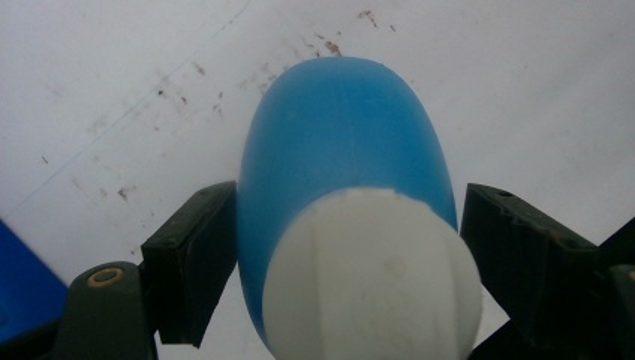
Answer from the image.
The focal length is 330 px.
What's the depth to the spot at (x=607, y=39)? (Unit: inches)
9.3 inches
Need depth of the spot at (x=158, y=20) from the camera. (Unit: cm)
22.2 centimeters
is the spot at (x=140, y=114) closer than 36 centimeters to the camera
yes
